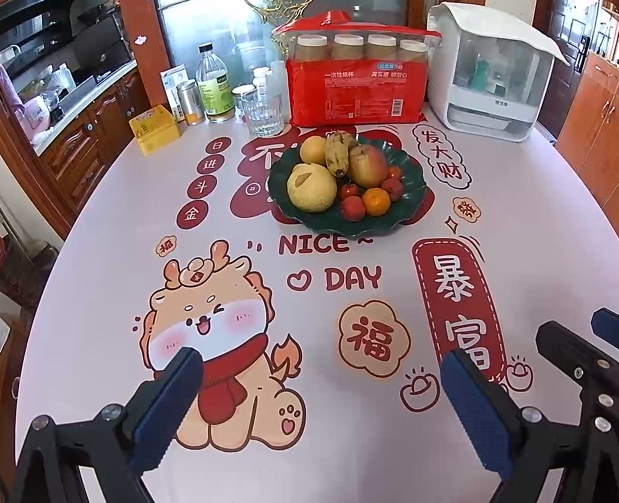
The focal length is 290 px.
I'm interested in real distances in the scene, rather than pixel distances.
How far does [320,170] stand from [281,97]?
0.914 feet

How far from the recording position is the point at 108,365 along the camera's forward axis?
29.4 cm

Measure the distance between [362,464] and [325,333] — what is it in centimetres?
14.8

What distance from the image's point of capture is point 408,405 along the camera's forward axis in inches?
10.06

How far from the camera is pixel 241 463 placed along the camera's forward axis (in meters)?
0.229

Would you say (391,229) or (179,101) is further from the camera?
(179,101)

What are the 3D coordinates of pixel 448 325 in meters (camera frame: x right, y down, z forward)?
(0.160, 0.084, 0.304)

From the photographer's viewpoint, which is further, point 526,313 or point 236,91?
point 236,91

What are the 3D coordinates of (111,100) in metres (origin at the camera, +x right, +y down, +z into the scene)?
(-1.198, -0.931, 1.307)

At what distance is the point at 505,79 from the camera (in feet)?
1.431

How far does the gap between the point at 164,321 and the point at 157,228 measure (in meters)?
0.171

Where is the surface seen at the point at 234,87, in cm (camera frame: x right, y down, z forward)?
(-18.6, -40.9, 63.2)

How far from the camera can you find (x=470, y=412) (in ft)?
0.251

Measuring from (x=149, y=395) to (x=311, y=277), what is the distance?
288 mm

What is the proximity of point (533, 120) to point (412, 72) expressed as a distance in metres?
0.310

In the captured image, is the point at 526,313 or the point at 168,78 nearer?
the point at 526,313

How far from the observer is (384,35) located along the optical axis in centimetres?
43.9

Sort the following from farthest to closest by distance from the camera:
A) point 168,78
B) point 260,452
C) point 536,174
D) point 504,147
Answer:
point 168,78
point 504,147
point 536,174
point 260,452

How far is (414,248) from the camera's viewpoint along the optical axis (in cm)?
37.4

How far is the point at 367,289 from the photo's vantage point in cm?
34.2

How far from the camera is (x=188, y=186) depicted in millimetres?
488

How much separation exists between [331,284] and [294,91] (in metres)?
0.388

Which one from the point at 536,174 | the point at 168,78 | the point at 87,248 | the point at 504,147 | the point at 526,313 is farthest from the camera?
the point at 168,78
